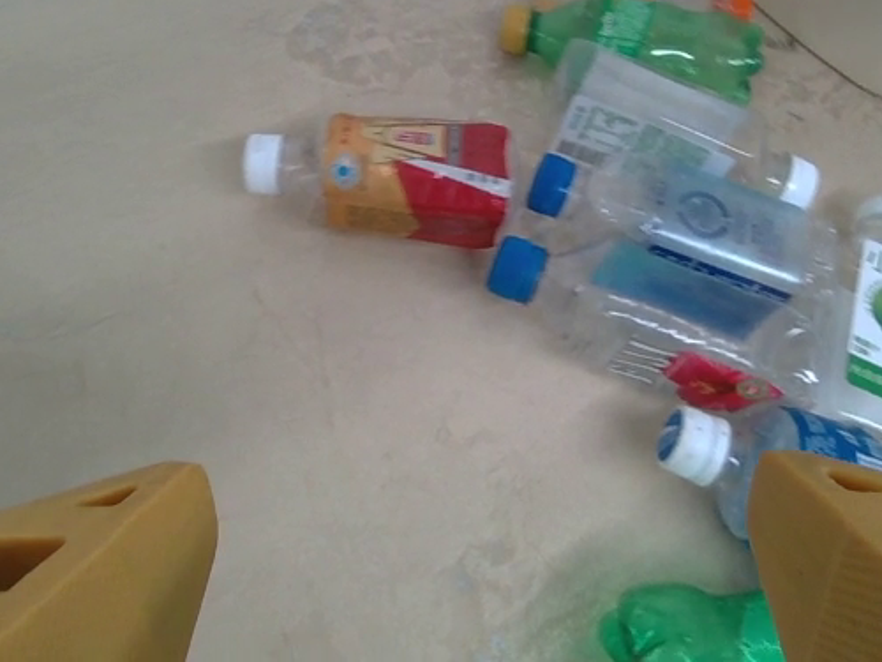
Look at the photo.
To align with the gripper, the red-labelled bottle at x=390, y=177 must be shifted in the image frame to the right.
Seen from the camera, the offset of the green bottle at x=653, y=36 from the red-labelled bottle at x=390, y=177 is 0.147 m right, 0.091 m up and 0.084 m forward.
